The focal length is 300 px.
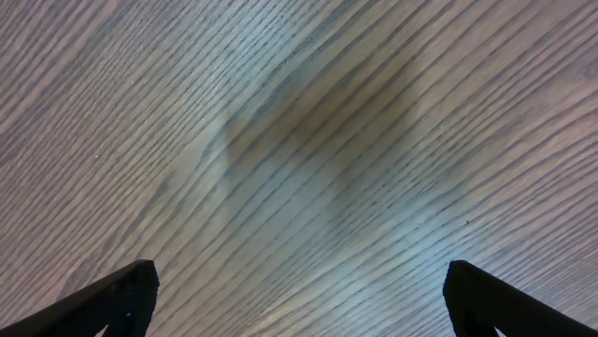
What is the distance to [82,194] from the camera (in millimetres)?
208

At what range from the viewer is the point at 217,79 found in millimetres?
183

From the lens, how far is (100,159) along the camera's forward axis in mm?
200

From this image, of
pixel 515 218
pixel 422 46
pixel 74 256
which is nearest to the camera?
pixel 422 46

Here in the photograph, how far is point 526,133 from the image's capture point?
185mm

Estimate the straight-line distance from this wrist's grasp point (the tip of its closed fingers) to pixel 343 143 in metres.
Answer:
0.11

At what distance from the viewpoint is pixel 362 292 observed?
0.22 m

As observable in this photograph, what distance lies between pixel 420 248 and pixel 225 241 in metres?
0.14

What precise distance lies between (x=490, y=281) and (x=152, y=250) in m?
0.21

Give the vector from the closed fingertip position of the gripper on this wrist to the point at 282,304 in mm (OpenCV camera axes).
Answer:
(-10, 68, 132)

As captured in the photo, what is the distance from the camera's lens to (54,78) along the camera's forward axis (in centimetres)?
18.6

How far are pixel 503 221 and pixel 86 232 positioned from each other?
290 mm

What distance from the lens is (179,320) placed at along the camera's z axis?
0.770 ft

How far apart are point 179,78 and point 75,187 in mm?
108

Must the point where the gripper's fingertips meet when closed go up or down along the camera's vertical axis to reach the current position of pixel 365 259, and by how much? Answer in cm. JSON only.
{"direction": "down", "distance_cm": 3.0}

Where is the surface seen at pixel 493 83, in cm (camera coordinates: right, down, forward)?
(11.7, -4.9, 17.7)

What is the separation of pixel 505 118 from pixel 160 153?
21.8 cm

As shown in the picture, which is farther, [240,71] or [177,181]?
[177,181]

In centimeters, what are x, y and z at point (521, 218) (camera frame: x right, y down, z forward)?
(15.0, 3.4, 20.0)

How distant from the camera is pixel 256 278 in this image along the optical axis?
8.70 inches

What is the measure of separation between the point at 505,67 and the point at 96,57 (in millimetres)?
243

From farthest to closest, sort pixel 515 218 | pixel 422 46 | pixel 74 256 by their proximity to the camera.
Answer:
pixel 74 256
pixel 515 218
pixel 422 46

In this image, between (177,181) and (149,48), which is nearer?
(149,48)

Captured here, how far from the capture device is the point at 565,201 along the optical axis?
0.643ft

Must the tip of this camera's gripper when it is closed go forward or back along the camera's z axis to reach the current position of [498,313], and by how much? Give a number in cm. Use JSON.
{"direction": "back", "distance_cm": 2.5}

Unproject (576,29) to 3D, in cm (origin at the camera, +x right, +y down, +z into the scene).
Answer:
(15.6, -7.7, 16.8)

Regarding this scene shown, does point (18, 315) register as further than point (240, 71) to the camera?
Yes
